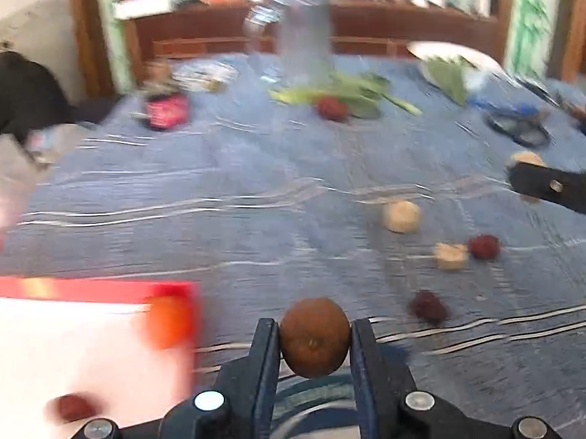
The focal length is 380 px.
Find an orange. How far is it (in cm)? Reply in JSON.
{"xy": [171, 314], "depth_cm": 20.2}
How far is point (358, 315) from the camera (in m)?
0.23
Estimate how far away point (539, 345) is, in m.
0.21
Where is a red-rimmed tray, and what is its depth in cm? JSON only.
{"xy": [29, 352], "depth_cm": 19.1}
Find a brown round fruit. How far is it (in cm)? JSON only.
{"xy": [316, 324], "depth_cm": 11.4}
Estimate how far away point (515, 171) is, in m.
0.20
